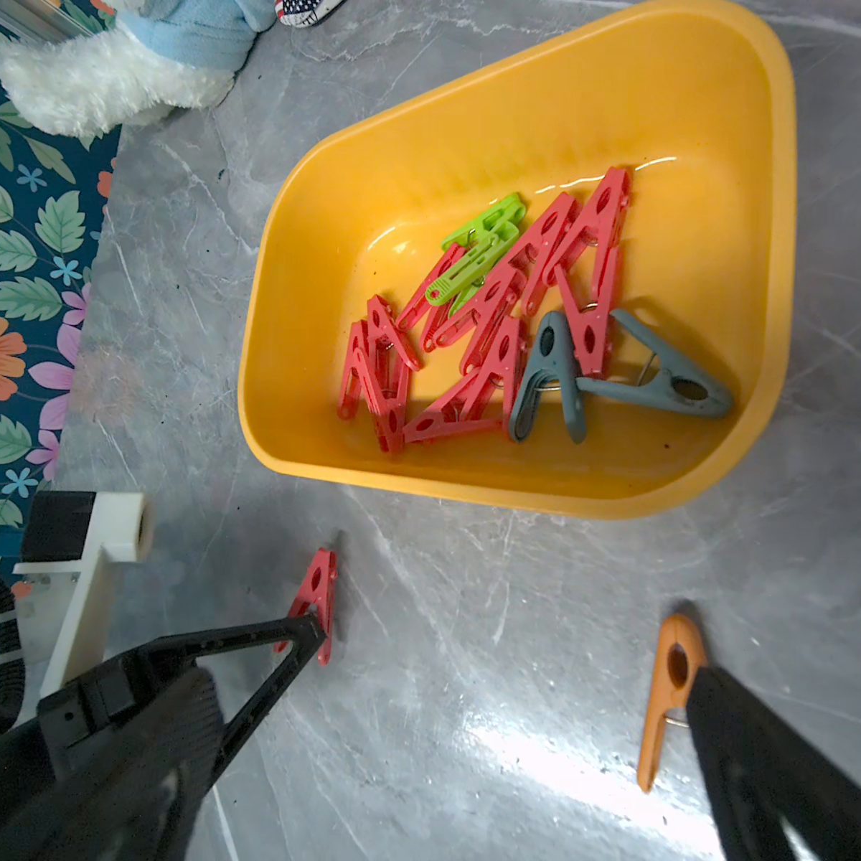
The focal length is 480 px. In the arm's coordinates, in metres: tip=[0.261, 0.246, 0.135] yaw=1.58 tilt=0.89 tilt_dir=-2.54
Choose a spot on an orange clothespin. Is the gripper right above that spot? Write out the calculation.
Orange clothespin: pixel (681, 656)
Where the gripper would land: (618, 618)
Offset right in the image ~ 0.023 m
Offset up in the image ~ -0.010 m
Image right, in the arm's axes = (cos(yaw), sin(yaw)) = (cos(1.58), sin(1.58)) = (-0.009, 1.000)
Image up, in the arm's axes = (-sin(yaw), cos(yaw)) = (-1.000, -0.009)
Move = offset right * image right + offset up * image up = 0.023 * (-0.009, 1.000) + (-0.010) * (-1.000, -0.009) = (0.010, 0.023) m
Target = tip + move = (0.261, 0.246) + (0.010, 0.023) = (0.271, 0.269) m
Length of the move = sqrt(0.010**2 + 0.023**2) = 0.025 m
Lined up (within 0.02 m)? 0.025 >= 0.02, so no
